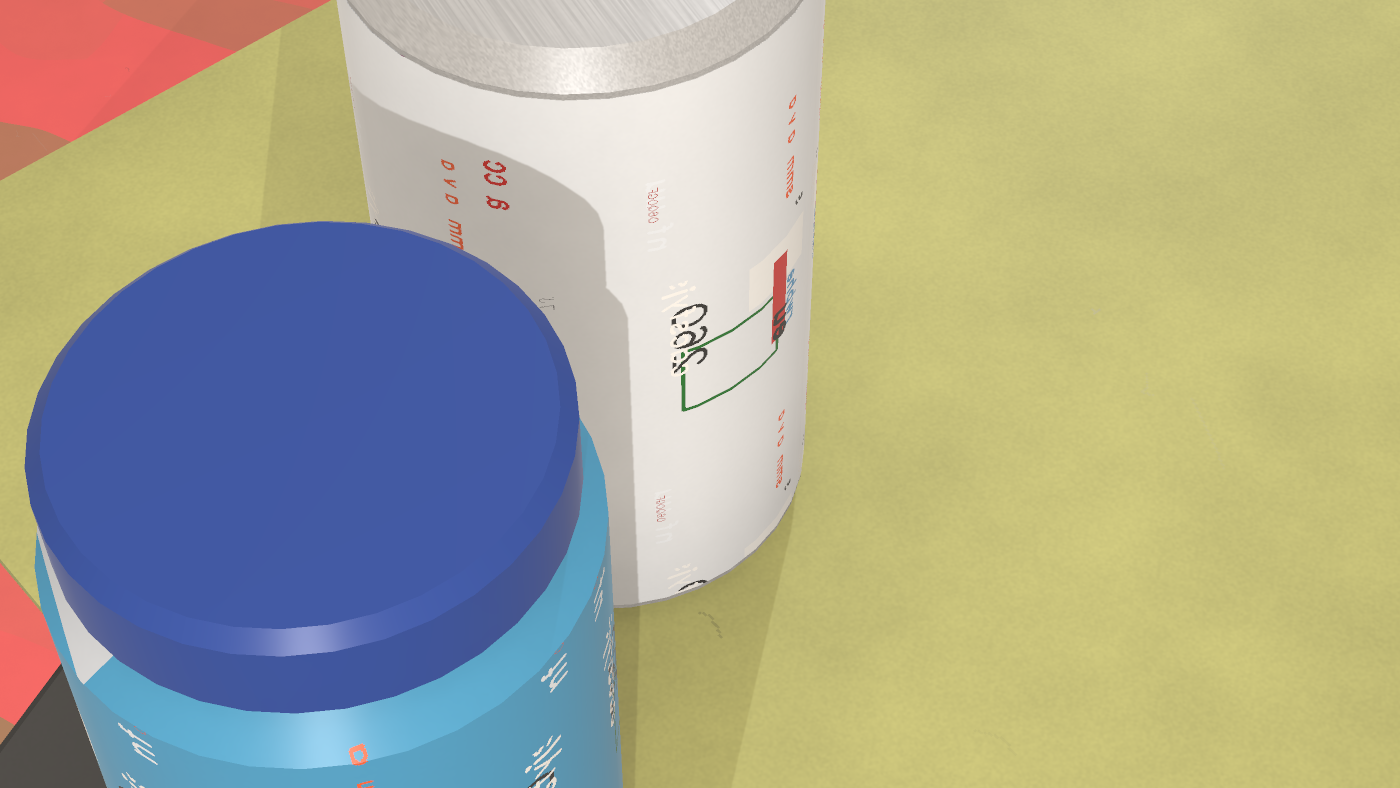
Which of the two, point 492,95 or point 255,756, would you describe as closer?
point 255,756

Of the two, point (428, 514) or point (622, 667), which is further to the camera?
point (622, 667)

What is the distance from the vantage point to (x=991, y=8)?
496 mm

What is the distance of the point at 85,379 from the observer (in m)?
0.279

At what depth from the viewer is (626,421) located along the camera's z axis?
0.366 metres

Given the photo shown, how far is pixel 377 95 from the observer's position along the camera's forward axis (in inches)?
13.10

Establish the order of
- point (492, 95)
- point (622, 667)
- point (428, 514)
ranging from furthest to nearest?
point (622, 667) > point (492, 95) > point (428, 514)

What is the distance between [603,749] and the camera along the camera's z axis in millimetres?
312

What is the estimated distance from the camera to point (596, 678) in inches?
11.74

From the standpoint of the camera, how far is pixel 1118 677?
400 mm

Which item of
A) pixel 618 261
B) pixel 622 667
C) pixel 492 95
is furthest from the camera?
pixel 622 667

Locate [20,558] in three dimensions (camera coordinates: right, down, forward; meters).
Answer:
(-0.111, 0.027, 0.415)

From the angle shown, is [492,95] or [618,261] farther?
[618,261]

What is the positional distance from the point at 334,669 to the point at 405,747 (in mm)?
16

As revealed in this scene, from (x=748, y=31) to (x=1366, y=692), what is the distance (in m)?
0.156

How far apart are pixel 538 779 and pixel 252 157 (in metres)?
0.209

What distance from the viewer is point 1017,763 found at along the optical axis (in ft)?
1.280

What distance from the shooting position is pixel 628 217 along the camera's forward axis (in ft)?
1.092

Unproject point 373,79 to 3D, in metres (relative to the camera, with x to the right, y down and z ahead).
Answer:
(-0.043, -0.041, 0.331)

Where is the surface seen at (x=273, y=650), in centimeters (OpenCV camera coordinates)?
(-4.3, 2.6, 25.8)

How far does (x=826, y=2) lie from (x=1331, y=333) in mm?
121

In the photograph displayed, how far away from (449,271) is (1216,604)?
6.72 inches

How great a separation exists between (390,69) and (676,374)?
0.211 ft
